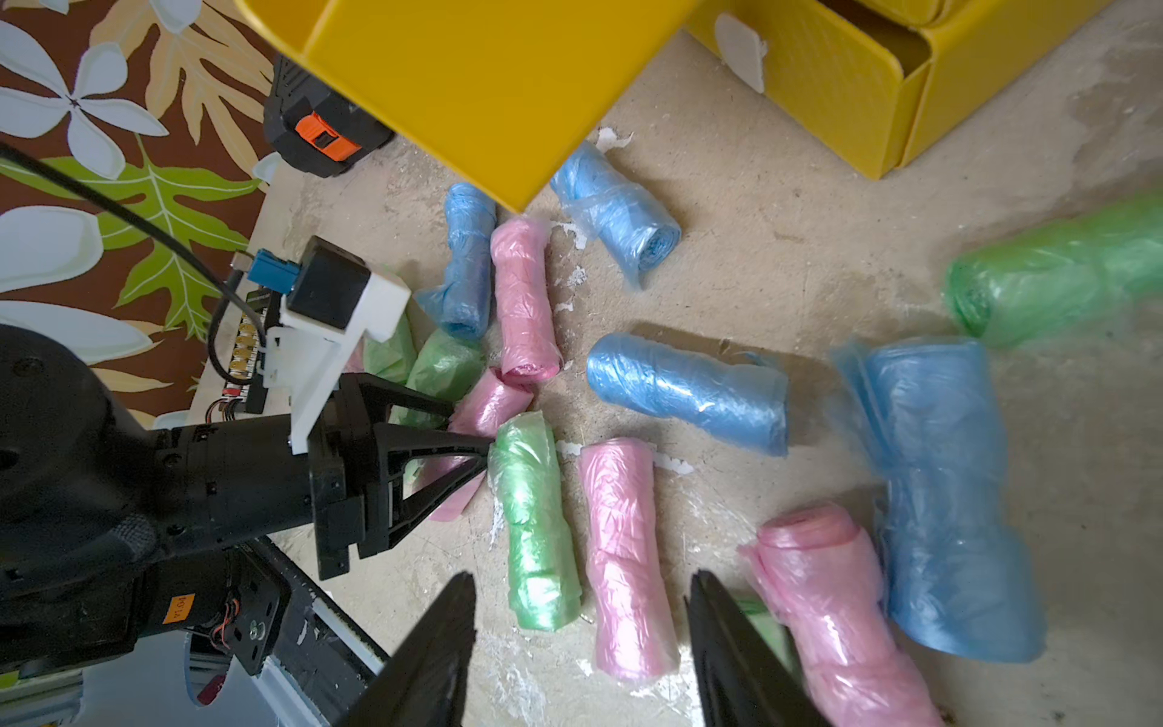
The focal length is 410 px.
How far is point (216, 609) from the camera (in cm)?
37.5
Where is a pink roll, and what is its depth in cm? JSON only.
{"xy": [636, 652], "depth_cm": 18.5}
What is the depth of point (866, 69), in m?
0.157
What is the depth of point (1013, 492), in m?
0.160
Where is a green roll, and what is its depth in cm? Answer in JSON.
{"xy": [523, 458], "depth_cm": 23.7}
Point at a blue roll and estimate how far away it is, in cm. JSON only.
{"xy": [648, 377], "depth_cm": 20.5}
